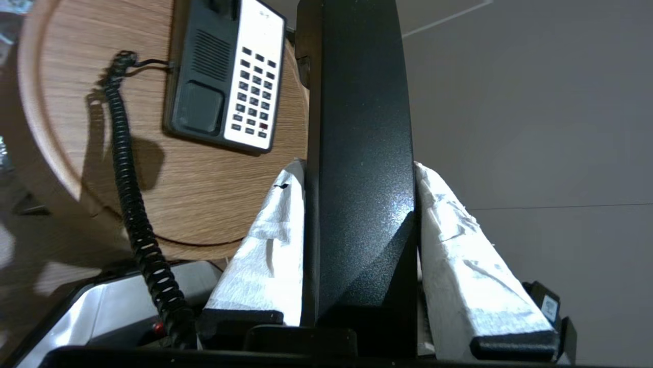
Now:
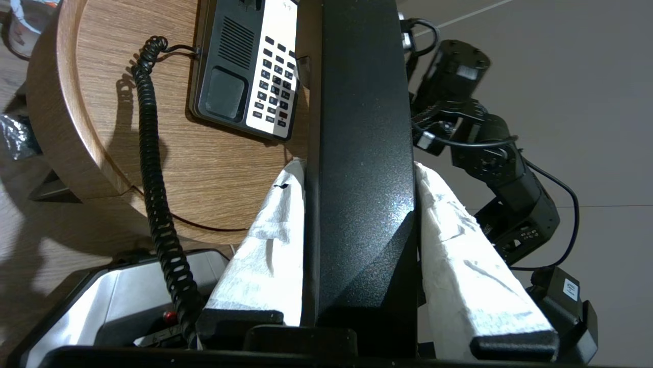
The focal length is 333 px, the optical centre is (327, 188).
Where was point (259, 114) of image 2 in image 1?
[238, 126]
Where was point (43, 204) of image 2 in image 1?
[28, 218]
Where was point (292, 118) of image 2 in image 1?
[273, 129]
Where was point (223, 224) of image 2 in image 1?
[204, 239]
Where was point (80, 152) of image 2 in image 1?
[49, 174]
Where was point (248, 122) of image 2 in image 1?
[226, 136]
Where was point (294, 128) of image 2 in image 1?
[276, 137]
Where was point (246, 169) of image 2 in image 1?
[227, 182]
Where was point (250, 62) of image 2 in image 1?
[227, 74]
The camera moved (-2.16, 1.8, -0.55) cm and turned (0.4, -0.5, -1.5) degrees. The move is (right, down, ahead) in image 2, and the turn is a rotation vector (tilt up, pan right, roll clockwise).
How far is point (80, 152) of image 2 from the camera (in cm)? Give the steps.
Match in image 1: (49, 174)
Lens distortion: small
Corrected for the turn = (49, 174) rotated by (-0.4, 0.5, 1.5) degrees = (54, 169)
Parallax in x = 54 - 80 = -26 px
Pixels from centre = 54 - 327 = -273 px
Depth = (focal length * move right - pixels from centre * move ahead) / parallax = (333 * (-2.16) - (-273) * (-0.55)) / (-26) = (-719.28 - 150.15) / (-26) = -869.43 / (-26) = 33.4 cm
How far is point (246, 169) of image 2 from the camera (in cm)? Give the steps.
Match in image 1: (227, 182)
Lens distortion: small
Corrected for the turn = (227, 182) rotated by (-0.4, 0.5, 1.5) degrees = (230, 182)
Parallax in x = 230 - 246 = -16 px
Pixels from centre = 230 - 327 = -97 px
Depth = (focal length * move right - pixels from centre * move ahead) / parallax = (333 * (-2.16) - (-97) * (-0.55)) / (-16) = (-719.28 - 53.35) / (-16) = -772.63 / (-16) = 48.3 cm
